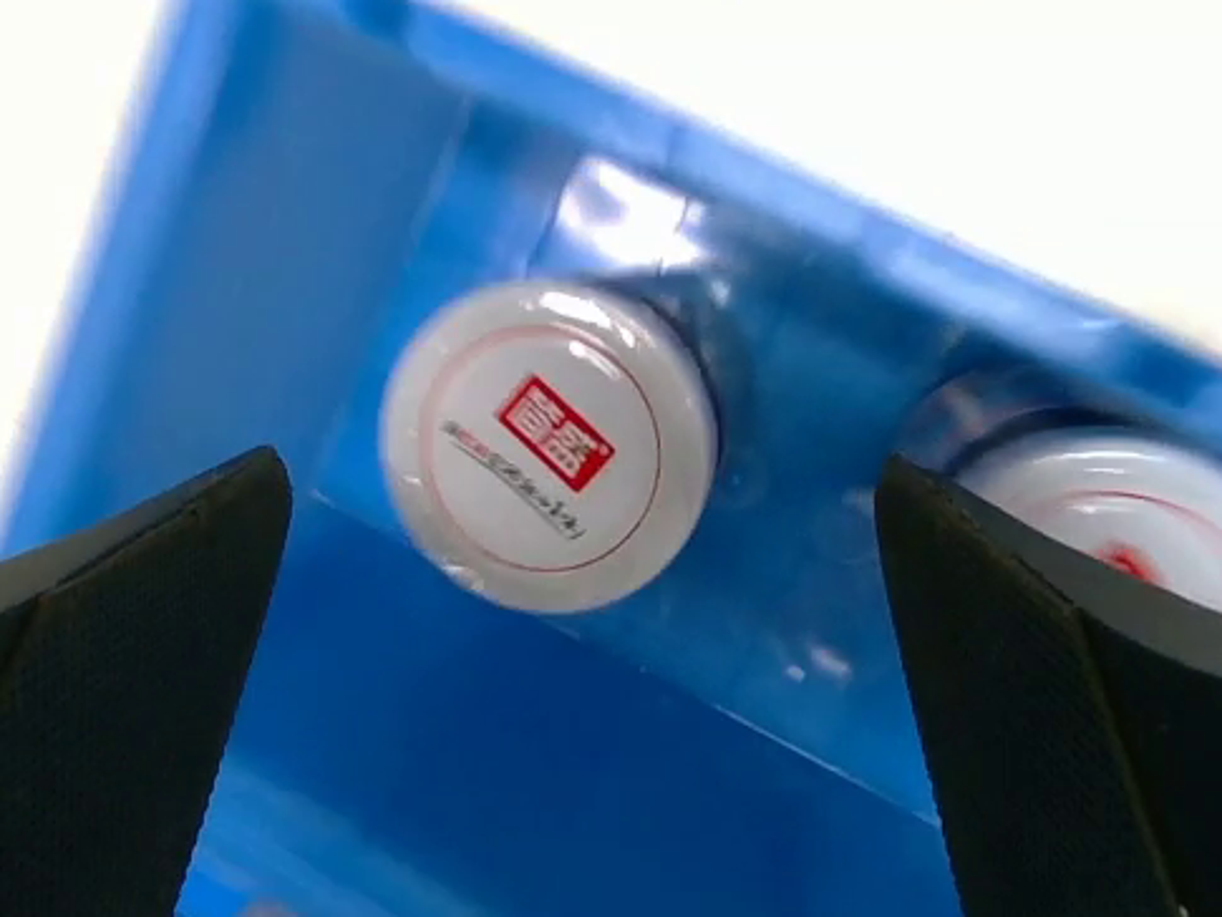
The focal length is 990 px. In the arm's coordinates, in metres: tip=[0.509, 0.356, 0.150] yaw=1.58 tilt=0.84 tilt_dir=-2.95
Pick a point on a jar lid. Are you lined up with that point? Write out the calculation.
Jar lid: at (550, 416)
Spot straight below the gripper: (618, 444)
Offset right in the picture ≈ -0.013 m
Offset up in the picture ≈ 0.004 m
Picture right, in the arm's axes = (cos(yaw), sin(yaw)) = (cos(1.58), sin(1.58)) = (-0.009, 1.000)
Picture up, in the arm's axes = (-sin(yaw), cos(yaw)) = (-1.000, -0.009)
Move = offset right · picture right + offset up · picture up = -0.013 · (-0.009, 1.000) + 0.004 · (-1.000, -0.009) = (-0.004, -0.013) m
New position = tip + move = (0.509, 0.356) + (-0.004, -0.013) = (0.505, 0.343) m
Length of the move = √((-0.004)² + (-0.013)²) = 0.014 m
Lined up (within 0.02 m)? 0.014 < 0.02, so yes
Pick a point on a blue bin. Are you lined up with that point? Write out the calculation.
Blue bin: at (666, 769)
Spot straight below the gripper: (618, 444)
Offset right in the picture ≈ 0.000 m
Offset up in the picture ≈ -0.093 m
Picture right, in the arm's axes = (cos(yaw), sin(yaw)) = (cos(1.58), sin(1.58)) = (-0.009, 1.000)
Picture up, in the arm's axes = (-sin(yaw), cos(yaw)) = (-1.000, -0.009)
Move = offset right · picture right + offset up · picture up = 0.000 · (-0.009, 1.000) + (-0.093) · (-1.000, -0.009) = (0.093, 0.001) m
New position = tip + move = (0.509, 0.356) + (0.093, 0.001) = (0.602, 0.357) m
Length of the move = √(0.093² + 0.001²) = 0.093 m
Lined up (within 0.02 m)? 0.093 ≥ 0.02, so no
